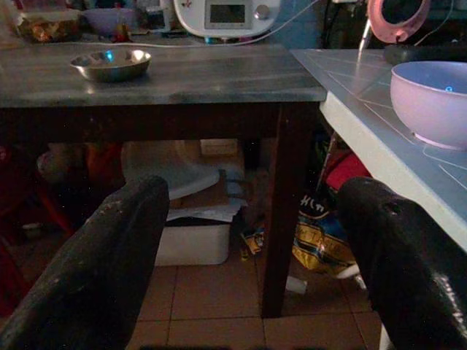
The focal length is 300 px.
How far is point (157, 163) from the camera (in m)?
0.972
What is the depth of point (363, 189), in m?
0.088
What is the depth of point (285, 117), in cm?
49.6
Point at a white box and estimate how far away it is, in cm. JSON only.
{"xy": [201, 244], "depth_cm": 90.5}
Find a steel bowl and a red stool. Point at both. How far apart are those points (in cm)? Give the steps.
Steel bowl: at (111, 69), depth ~ 47.1 cm
Red stool: at (17, 191), depth ~ 78.7 cm
Gap in the image plane ~ 44.1 cm
Depth gap = 78.7 - 47.1 = 31.6 cm
Total distance = sqrt(gap in the image plane**2 + depth gap**2) = sqrt(44.1**2 + 31.6**2) = 54.3 cm
